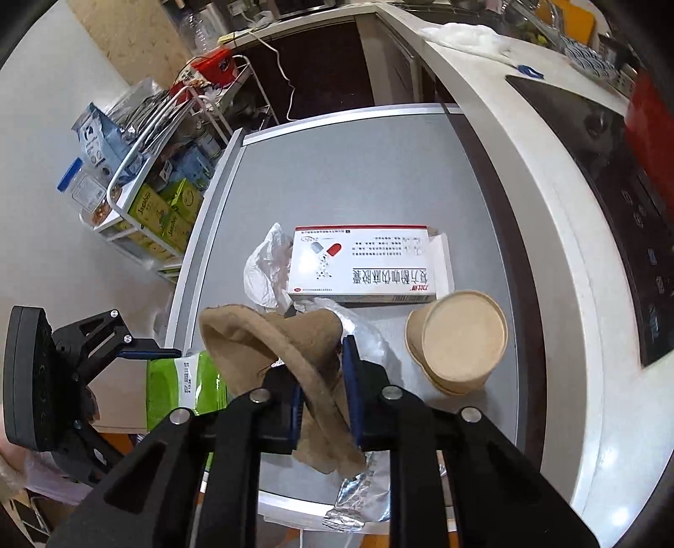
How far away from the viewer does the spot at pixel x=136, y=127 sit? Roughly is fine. 0.46m
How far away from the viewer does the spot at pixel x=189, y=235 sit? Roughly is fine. 0.66m
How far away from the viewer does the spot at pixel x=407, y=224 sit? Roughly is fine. 0.26m
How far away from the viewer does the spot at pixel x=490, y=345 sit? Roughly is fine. 0.12m
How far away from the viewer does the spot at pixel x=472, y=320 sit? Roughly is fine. 0.13m
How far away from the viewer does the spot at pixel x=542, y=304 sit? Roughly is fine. 0.12m
